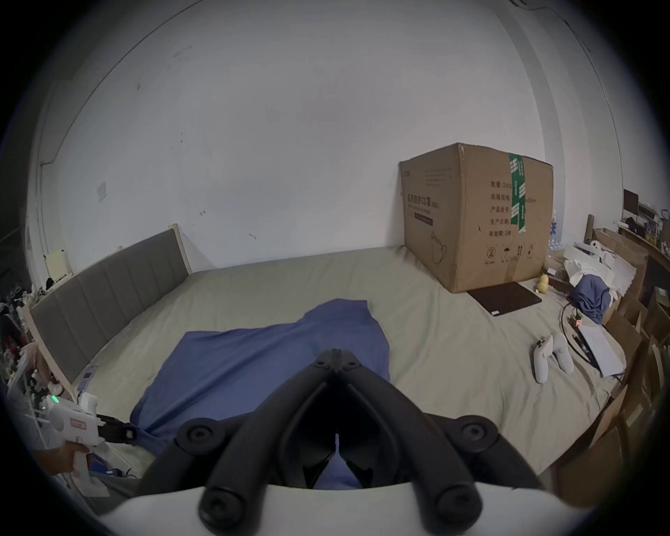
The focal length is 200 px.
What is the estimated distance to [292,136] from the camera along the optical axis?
0.931m

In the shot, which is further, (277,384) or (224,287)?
(224,287)

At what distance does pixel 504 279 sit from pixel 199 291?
139.1 centimetres

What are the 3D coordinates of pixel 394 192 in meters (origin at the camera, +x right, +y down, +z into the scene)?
(0.341, -0.437, 1.058)

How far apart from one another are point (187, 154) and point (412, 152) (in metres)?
1.413

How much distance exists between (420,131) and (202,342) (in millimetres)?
1428

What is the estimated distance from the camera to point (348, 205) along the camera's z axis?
1091 mm

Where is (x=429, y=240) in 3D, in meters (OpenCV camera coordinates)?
(0.402, -0.121, 0.782)

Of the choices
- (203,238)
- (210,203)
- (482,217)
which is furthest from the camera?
(203,238)

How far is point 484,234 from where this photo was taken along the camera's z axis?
20.53 inches

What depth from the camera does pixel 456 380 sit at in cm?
31.1

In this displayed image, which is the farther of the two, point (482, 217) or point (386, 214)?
point (386, 214)

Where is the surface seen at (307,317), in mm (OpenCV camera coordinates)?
(-85, 149, 596)

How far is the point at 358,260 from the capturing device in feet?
3.254

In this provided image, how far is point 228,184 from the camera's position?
1.023m

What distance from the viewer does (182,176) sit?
976mm

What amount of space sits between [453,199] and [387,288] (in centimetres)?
38.4

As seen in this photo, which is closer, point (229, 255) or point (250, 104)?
point (250, 104)

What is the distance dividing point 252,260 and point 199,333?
0.720 meters

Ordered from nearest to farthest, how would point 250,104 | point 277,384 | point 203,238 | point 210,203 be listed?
point 277,384 < point 250,104 < point 210,203 < point 203,238

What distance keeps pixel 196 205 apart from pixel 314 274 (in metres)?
0.940

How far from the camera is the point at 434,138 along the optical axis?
916 mm

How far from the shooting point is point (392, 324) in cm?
51.5
